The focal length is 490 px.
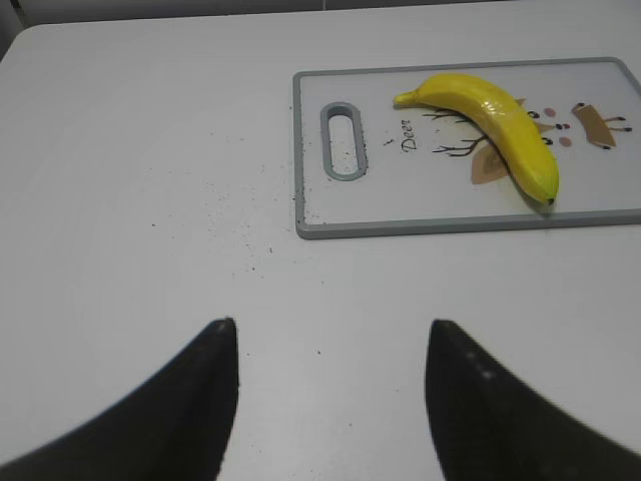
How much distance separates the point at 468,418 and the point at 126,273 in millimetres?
349

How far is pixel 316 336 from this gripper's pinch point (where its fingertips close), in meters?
0.23

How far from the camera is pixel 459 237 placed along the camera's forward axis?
1.308ft

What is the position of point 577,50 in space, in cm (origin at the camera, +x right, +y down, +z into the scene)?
(28.1, -19.4, 55.1)

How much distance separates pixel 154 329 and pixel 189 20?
45.0 centimetres

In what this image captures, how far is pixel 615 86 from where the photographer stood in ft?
1.65

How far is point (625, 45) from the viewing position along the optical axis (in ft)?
1.81

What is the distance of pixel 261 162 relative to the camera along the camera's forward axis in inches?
18.29

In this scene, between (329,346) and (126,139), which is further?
(126,139)

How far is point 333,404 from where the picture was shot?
31.5 cm

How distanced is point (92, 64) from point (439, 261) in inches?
18.50

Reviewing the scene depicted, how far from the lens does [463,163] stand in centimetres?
44.4

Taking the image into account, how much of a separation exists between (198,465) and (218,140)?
16.79 inches

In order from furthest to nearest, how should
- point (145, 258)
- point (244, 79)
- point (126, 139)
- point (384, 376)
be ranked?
point (244, 79) → point (126, 139) → point (145, 258) → point (384, 376)

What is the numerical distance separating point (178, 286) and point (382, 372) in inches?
6.58

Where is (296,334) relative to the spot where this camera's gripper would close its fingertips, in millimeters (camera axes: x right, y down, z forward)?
(-21, 44, 228)

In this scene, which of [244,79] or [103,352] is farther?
[244,79]

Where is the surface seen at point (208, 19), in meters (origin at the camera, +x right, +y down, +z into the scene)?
(-0.149, -0.268, 0.643)

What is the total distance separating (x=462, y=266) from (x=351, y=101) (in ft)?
0.73

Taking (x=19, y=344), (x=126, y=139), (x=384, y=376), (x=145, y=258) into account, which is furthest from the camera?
(x=126, y=139)

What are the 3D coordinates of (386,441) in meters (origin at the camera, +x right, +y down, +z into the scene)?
(0.038, 0.130, 0.299)

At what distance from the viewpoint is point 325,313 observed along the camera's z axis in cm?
35.8

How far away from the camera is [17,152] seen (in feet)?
1.61

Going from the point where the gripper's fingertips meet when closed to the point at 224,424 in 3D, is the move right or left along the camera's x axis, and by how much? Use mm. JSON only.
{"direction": "left", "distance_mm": 24}

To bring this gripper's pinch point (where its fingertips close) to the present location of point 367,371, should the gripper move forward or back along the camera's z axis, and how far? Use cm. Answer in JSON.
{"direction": "forward", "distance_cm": 20.8}

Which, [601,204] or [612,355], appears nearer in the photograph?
[612,355]

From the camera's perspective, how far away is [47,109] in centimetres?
53.3
